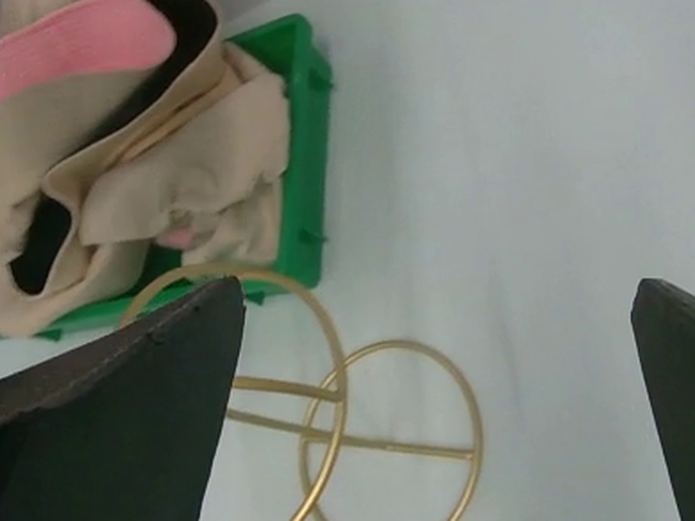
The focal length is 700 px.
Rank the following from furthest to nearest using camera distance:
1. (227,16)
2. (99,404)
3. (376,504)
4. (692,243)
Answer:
(227,16)
(376,504)
(692,243)
(99,404)

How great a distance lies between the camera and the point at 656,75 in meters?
0.459

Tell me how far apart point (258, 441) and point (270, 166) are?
8.29 inches

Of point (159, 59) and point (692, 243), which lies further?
point (159, 59)

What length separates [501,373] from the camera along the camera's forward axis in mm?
461

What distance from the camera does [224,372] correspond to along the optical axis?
0.144m

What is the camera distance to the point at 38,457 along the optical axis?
3.25 inches

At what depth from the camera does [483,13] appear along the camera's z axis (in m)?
0.562

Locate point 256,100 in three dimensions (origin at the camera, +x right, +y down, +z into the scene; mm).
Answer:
(-70, -124, 549)

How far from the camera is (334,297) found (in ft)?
1.833

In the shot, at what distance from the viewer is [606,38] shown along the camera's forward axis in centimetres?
49.0

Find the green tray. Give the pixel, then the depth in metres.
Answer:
(309, 118), 0.583 metres

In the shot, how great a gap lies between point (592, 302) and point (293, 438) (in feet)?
0.804

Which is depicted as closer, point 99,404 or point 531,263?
point 99,404

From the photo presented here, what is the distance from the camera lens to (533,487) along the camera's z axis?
0.428 meters

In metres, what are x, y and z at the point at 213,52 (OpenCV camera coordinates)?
(-0.107, -0.168, 0.569)

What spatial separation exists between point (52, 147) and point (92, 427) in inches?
19.86

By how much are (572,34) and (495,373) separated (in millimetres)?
262
